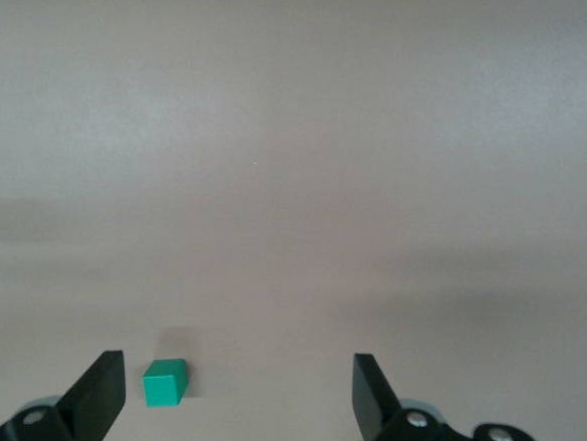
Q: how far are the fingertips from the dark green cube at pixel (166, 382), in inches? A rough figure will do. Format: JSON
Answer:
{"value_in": 18}
